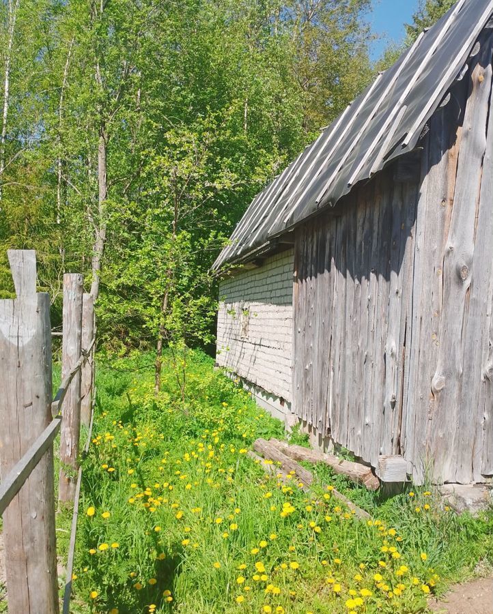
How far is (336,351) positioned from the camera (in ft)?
18.5

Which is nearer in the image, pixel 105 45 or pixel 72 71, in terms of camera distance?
pixel 105 45

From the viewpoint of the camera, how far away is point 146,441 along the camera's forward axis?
603 cm

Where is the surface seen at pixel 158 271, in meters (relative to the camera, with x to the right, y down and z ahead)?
(-1.54, -0.63, 8.41)

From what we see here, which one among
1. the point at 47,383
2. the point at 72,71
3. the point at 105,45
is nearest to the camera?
the point at 47,383

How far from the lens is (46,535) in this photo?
2.13 meters

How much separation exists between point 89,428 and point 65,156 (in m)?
11.6

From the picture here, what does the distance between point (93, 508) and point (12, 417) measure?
1967 mm

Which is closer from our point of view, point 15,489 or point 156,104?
point 15,489

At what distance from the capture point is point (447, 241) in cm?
405

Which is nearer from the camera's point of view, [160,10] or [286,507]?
[286,507]

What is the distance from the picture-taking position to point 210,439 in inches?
258

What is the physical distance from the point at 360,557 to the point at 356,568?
0.30 ft

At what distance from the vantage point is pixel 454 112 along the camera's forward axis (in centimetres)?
411

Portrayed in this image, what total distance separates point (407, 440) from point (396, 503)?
0.61 meters

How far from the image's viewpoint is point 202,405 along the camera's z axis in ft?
26.2

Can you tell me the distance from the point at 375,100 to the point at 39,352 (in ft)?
17.7

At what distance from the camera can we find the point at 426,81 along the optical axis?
412 cm

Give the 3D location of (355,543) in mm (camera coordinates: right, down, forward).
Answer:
(836, 1817, 3680)

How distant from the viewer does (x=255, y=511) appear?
4.13 meters

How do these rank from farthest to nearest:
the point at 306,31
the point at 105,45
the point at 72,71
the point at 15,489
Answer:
1. the point at 306,31
2. the point at 72,71
3. the point at 105,45
4. the point at 15,489

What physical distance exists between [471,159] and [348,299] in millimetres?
1873

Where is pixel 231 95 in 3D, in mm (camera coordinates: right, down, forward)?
(-630, -8663, 19641)
